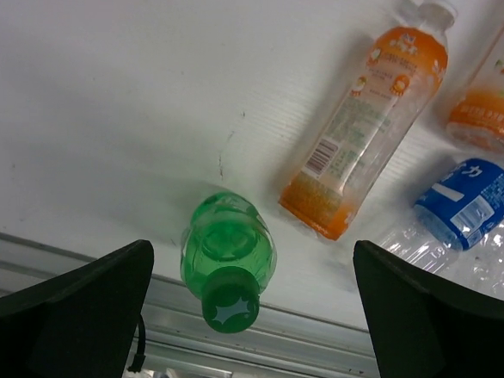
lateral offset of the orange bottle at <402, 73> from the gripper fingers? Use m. right 0.107 m
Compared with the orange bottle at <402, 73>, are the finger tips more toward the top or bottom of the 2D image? bottom
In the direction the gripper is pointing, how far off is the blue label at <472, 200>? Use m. about 0.104 m
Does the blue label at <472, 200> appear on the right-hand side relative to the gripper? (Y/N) Y
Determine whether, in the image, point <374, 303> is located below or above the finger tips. below
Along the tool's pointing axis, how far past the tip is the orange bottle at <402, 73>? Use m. about 0.153 m
